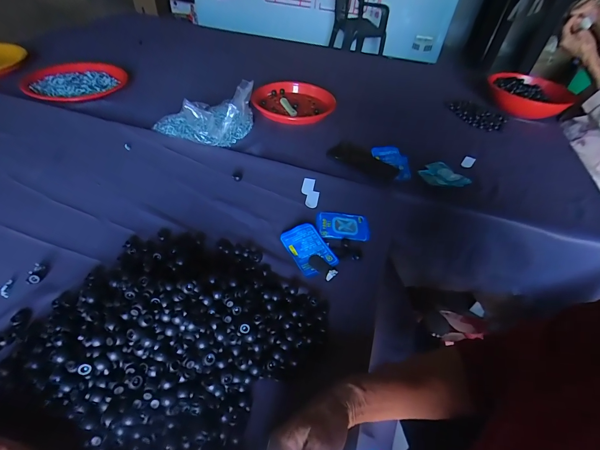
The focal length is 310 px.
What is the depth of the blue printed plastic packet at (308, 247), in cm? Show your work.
Opposite edges: (290, 229), (319, 273)
Real size ≈ 8.9 cm
Size in the image = √((319 − 290)² + (273 − 229)²) = 53 px
Depth = focal length × real size / size in the image = 310 × 8.9 / 53 = 52.1 cm
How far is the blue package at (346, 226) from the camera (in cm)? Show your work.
Opposite edges: (315, 224), (369, 228)
Real size ≈ 9.8 cm
Size in the image = √((369 − 315)² + (228 − 224)²) = 54 px
Depth = focal length × real size / size in the image = 310 × 9.8 / 54 = 56.3 cm
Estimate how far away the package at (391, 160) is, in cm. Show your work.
Opposite edges: (375, 146), (408, 180)
Real size ≈ 11.1 cm
Size in the image = √((408 − 375)² + (180 − 146)²) = 47 px
Depth = focal length × real size / size in the image = 310 × 11.1 / 47 = 73.2 cm
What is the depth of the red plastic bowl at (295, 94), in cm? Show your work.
Opposite edges: (250, 99), (336, 106)
Real size ≈ 24.4 cm
Size in the image = √((336 − 250)² + (106 − 99)²) = 86 px
Depth = focal length × real size / size in the image = 310 × 24.4 / 86 = 88.0 cm
